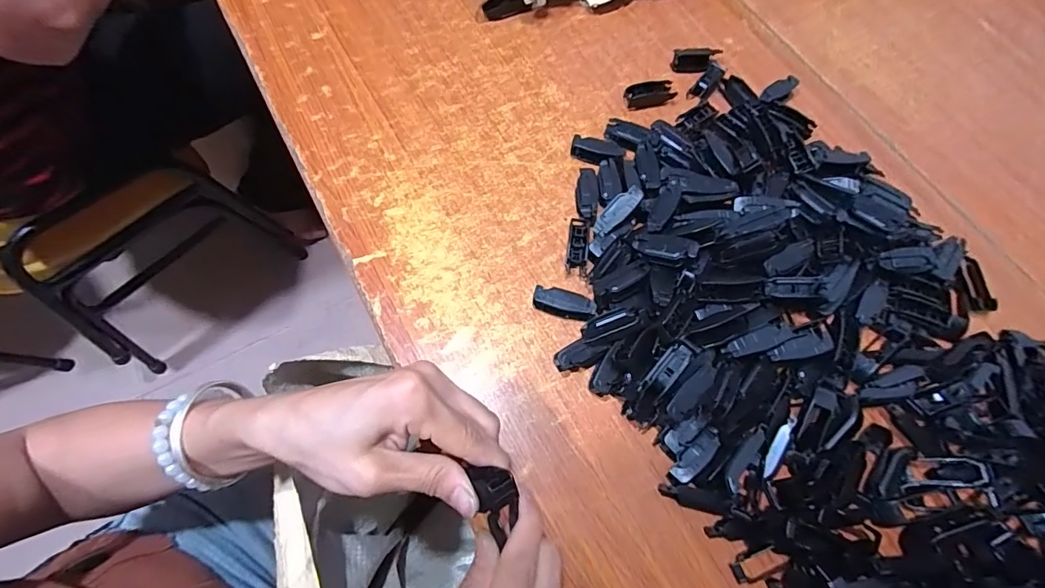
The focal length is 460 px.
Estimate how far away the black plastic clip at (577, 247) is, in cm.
38.4
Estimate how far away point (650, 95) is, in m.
0.442
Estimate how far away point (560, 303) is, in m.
0.354
